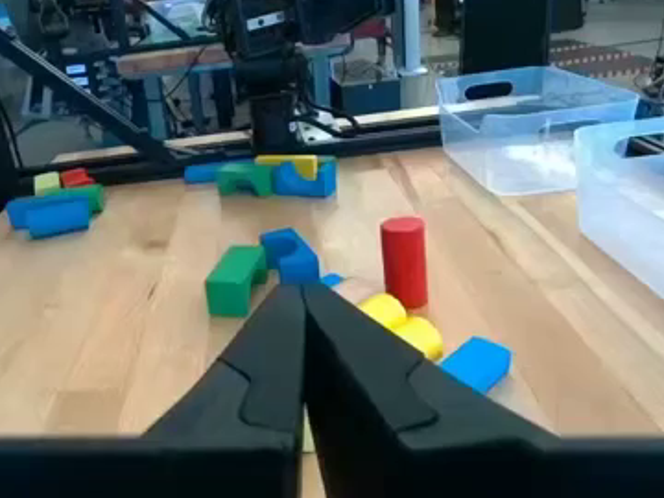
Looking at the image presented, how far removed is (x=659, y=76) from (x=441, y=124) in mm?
3930

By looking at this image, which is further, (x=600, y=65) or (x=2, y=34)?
(x=600, y=65)

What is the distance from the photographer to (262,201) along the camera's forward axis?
2.114 feet

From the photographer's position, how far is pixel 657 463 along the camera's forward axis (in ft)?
0.128

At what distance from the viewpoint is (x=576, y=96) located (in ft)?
2.368

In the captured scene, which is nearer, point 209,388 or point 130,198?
point 209,388

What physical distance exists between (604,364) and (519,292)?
0.087 m

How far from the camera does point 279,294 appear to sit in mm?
101

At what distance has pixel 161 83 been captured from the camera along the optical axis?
2.132 metres

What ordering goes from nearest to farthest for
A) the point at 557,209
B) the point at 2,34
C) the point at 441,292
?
the point at 441,292, the point at 557,209, the point at 2,34

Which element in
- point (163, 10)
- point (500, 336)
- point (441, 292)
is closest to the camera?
point (500, 336)

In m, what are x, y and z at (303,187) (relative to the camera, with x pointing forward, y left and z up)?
(0.646, 0.033, 0.067)

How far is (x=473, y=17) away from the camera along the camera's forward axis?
3.538 m

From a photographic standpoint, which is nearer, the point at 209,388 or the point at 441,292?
the point at 209,388

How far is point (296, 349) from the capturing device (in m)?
0.079

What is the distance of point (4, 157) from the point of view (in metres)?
0.708

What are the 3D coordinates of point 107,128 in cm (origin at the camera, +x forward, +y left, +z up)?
(71.5, 28.3, 15.2)

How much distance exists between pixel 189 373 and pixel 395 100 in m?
2.422

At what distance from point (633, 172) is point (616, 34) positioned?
198.04 inches

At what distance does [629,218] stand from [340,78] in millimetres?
2337

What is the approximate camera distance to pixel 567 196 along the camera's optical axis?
1.971 ft

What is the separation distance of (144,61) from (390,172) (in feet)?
5.174

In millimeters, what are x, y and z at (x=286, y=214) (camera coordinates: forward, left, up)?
(607, 48, 35)
